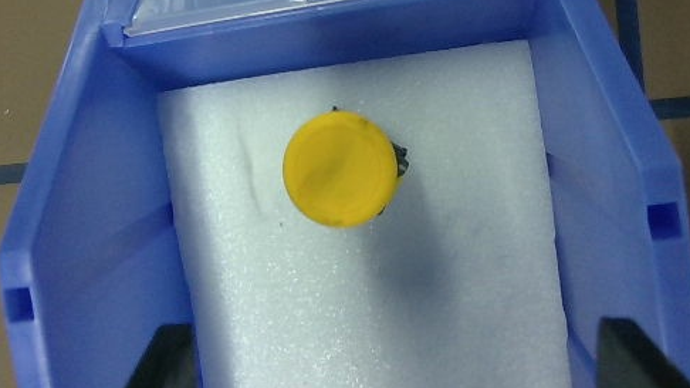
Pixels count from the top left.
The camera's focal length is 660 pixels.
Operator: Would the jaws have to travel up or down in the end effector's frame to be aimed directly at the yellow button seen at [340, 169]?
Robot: up
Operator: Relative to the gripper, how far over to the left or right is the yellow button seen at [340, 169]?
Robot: 13 millimetres left
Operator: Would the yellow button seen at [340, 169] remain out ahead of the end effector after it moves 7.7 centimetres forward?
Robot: no
